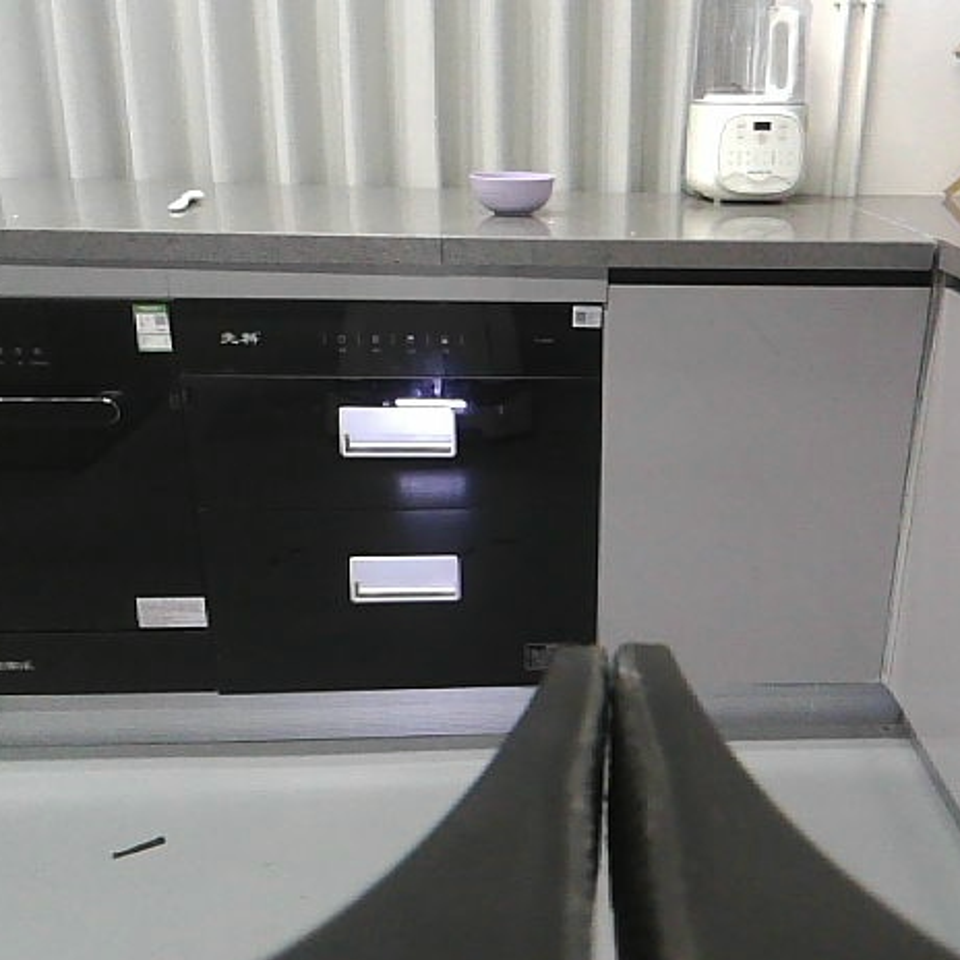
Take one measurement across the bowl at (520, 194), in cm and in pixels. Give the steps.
Real span: about 11.0 cm
Edges: (476, 194), (549, 194)
Span in pixels = 549 - 476 = 73 px
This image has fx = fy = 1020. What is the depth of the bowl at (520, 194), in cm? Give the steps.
Distance = focal length * real span / span in pixels = 1020 * 11.0 / 73 = 153.7 cm
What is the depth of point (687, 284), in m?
1.43
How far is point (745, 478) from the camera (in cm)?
153.9
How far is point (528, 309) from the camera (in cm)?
142.9
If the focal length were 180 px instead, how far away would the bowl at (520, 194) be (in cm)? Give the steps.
Distance = focal length * real span / span in pixels = 180 * 11.0 / 73 = 27.1 cm
